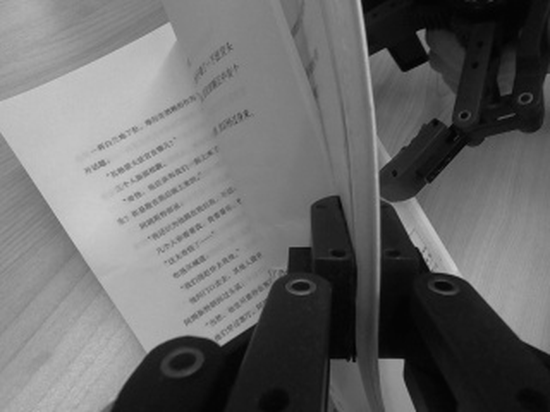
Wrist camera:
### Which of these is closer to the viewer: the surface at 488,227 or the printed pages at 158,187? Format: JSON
{"estimate": "printed pages at 158,187"}

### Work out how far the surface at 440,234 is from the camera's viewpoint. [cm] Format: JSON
{"estimate_cm": 23.8}

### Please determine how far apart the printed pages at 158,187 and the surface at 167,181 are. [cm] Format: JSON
{"estimate_cm": 0.6}

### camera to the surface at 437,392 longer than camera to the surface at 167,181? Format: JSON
{"estimate": false}

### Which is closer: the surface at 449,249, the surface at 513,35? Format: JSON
{"estimate": "surface at 513,35"}

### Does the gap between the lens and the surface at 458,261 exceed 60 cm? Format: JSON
{"estimate": false}

